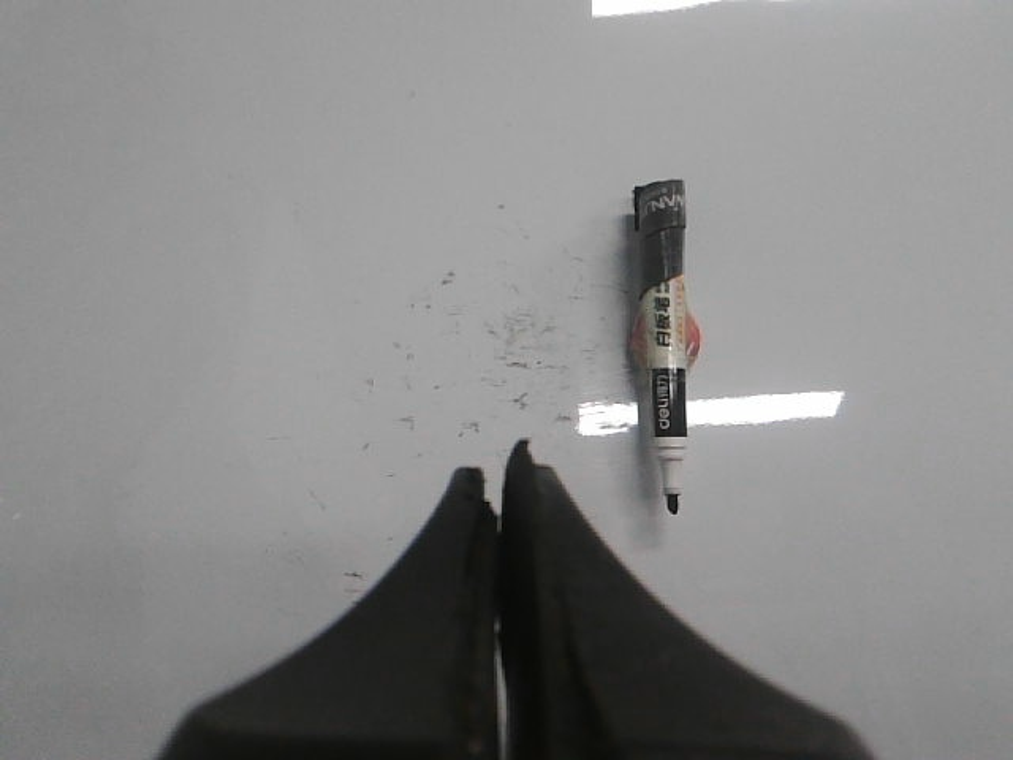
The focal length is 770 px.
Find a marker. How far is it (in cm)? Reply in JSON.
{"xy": [667, 333], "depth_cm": 31.8}
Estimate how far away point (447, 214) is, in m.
0.35
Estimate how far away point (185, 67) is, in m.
0.37
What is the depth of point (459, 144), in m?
0.36
